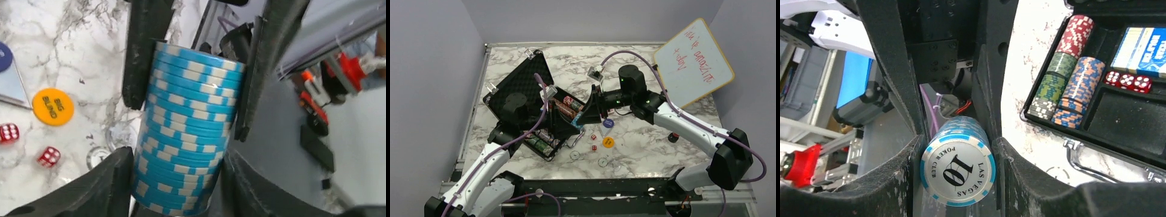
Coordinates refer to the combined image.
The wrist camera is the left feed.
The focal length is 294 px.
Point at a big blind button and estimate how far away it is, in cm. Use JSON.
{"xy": [52, 106], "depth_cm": 35.4}
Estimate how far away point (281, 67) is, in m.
0.85
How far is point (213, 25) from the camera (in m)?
0.70
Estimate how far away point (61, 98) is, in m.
0.37
